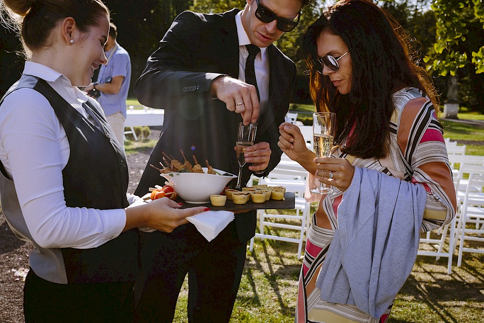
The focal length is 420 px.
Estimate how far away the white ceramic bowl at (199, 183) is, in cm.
200.6
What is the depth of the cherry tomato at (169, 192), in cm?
205.1
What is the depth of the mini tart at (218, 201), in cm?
198.3
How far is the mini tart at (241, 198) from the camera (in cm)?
206.8
